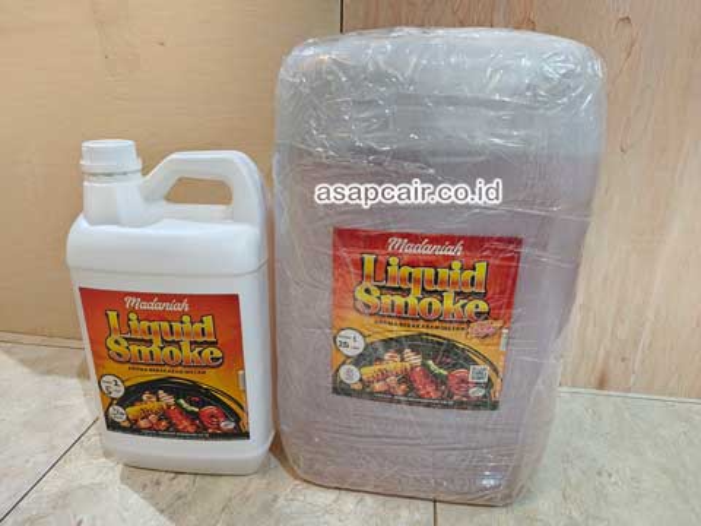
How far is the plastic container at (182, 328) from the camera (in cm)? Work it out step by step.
Edges: (173, 152), (182, 472)
True span ≈ 33.7 cm
Apparent span = √((182 − 173)² + (472 − 152)²) = 320 px
Focal length ≈ 470 px
Distance from the camera = focal length × true span ÷ apparent span = 470 × 33.7 ÷ 320 = 49.5 cm
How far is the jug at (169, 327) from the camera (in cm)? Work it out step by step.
Edges: (171, 154), (179, 471)
True span ≈ 33.3 cm
Apparent span = √((179 − 171)² + (471 − 154)²) = 317 px
Distance from the camera = focal length × true span ÷ apparent span = 470 × 33.3 ÷ 317 = 49.4 cm
